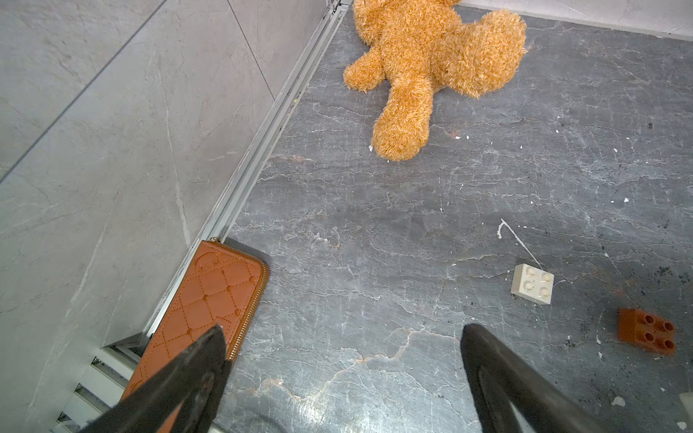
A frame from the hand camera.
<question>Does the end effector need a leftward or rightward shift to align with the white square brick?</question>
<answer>Right.</answer>
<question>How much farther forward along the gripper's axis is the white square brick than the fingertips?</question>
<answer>Roughly 14.0 cm.</answer>
